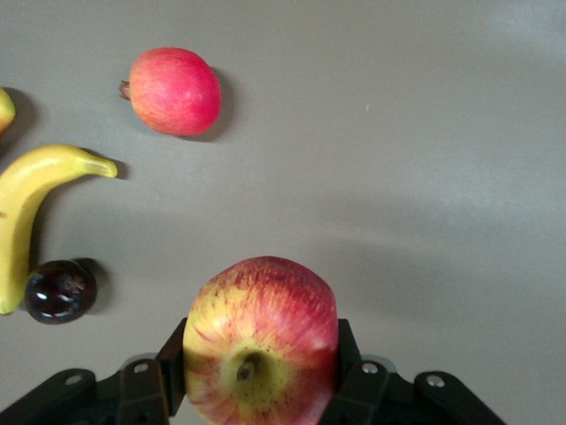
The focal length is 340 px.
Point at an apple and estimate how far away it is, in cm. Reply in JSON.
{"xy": [260, 338], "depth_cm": 12.3}
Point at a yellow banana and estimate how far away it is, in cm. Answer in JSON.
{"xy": [4, 124], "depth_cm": 32.0}
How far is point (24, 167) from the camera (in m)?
0.31
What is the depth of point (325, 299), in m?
0.14
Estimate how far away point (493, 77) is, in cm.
33.9
